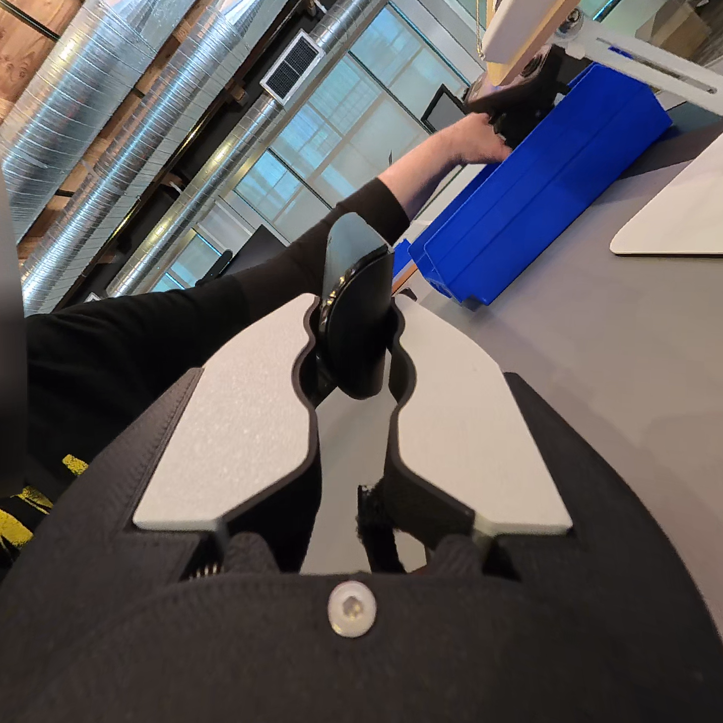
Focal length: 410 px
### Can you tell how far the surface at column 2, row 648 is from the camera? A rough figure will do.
5cm

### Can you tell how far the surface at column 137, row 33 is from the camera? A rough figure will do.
225cm

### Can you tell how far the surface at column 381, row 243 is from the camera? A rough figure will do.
11cm

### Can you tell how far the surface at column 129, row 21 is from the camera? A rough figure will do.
217cm

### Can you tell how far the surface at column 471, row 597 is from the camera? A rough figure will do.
5cm

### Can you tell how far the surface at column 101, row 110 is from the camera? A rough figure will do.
249cm

